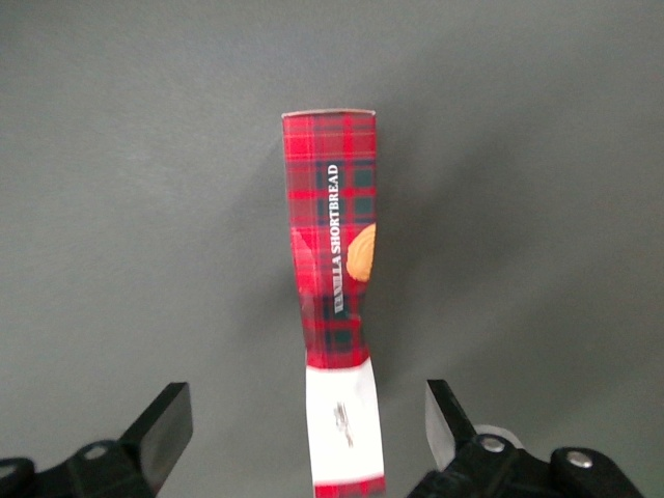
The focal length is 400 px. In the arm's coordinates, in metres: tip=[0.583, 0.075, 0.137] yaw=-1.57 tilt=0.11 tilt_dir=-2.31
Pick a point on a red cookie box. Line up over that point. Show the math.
Red cookie box: at (338, 301)
Going straight down, the gripper lands at: (303, 336)
Offset right in the image ≈ 0.017 m
Offset up in the image ≈ 0.021 m
Image right, in the arm's axes = (cos(yaw), sin(yaw)) = (cos(-1.57), sin(-1.57)) = (0.001, -1.000)
Image up, in the arm's axes = (-sin(yaw), cos(yaw)) = (1.000, 0.001)
Move = offset right × image right + offset up × image up = 0.017 × (0.001, -1.000) + 0.021 × (1.000, 0.001) = (0.021, -0.017) m
Goal = tip + move = (0.583, 0.075) + (0.021, -0.017) = (0.604, 0.058) m
Length of the move = √(0.021² + (-0.017)²) = 0.027 m
Lined up before moving (within 0.02 m)? 0.027 ≥ 0.02, so no
